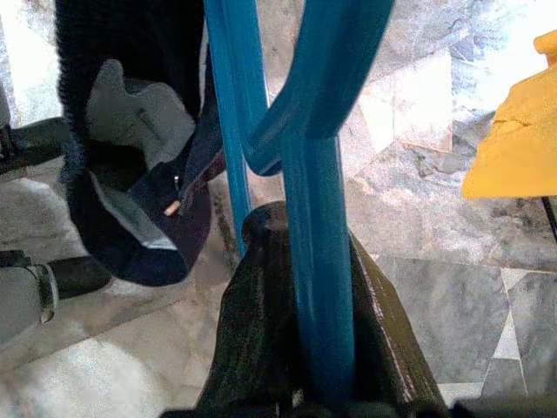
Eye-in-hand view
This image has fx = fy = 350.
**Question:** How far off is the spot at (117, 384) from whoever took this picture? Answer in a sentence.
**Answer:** The z-distance from the camera to the spot at (117, 384) is 61.6 centimetres.

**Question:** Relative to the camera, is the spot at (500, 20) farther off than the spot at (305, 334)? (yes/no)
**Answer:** Yes.

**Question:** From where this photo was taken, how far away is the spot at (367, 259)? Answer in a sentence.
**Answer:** Measured from the camera, the spot at (367, 259) is 7.5 centimetres away.

